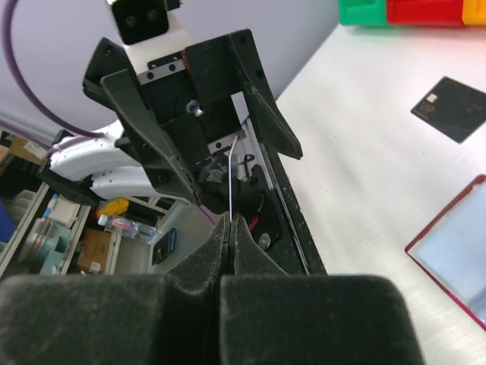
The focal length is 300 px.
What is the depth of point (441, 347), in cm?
25.3
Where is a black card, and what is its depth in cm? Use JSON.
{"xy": [452, 106], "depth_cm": 33.1}
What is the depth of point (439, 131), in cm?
33.3
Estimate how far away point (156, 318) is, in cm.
3.5
